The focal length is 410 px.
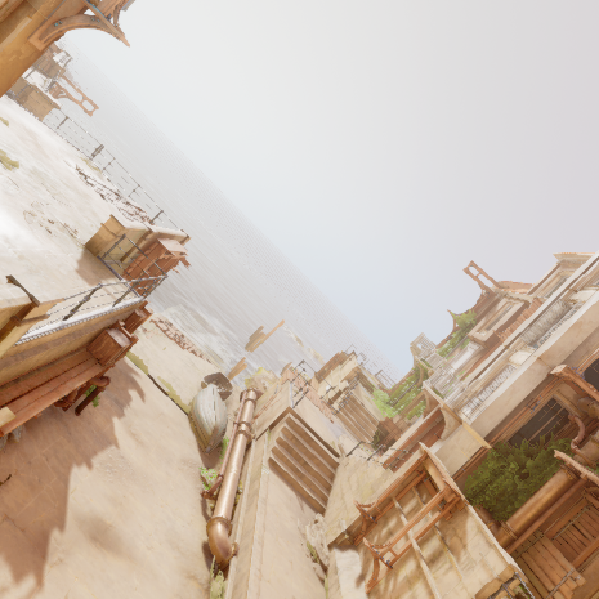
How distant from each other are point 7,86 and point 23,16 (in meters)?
1.32

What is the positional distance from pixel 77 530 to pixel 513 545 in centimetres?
1313

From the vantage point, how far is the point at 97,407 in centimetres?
1209

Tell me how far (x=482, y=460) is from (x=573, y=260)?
60.3 feet

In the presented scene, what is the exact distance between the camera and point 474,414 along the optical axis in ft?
56.2

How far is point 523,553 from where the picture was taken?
14218 mm

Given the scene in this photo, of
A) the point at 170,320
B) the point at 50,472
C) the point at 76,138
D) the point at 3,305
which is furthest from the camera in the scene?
the point at 76,138

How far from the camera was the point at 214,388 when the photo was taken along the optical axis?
1986 centimetres

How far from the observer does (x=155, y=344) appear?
23.3 meters

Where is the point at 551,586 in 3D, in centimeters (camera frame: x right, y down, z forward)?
(757, 858, 1292)

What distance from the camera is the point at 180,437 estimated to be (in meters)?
15.7

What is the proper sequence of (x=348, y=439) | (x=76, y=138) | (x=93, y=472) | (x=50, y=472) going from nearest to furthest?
(x=50, y=472), (x=93, y=472), (x=348, y=439), (x=76, y=138)

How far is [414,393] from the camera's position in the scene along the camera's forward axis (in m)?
30.7

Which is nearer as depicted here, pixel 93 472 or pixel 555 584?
pixel 93 472

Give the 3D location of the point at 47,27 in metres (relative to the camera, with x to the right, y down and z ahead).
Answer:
(-4.51, -4.85, 7.06)

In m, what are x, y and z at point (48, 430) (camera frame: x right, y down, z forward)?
(-5.65, 2.93, 9.41)

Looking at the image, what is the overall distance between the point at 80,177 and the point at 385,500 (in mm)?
16627

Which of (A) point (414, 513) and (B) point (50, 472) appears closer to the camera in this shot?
(B) point (50, 472)

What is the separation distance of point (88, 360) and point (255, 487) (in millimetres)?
7247

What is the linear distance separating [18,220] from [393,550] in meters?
12.4

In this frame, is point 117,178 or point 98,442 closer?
point 98,442

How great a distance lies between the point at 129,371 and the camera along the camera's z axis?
16.2 metres

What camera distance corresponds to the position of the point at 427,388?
1926 centimetres
